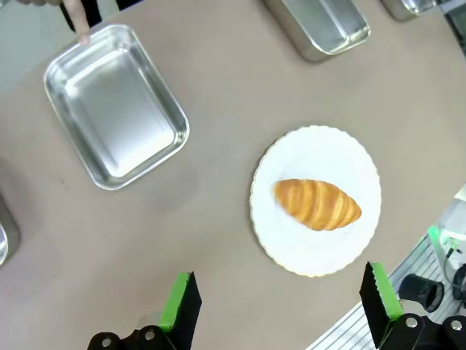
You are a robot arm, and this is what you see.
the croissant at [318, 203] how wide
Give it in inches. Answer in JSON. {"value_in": 2.7}
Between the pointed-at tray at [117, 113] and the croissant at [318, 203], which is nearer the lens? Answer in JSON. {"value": "pointed-at tray"}
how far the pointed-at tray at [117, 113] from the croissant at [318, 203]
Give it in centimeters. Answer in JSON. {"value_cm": 29.1}
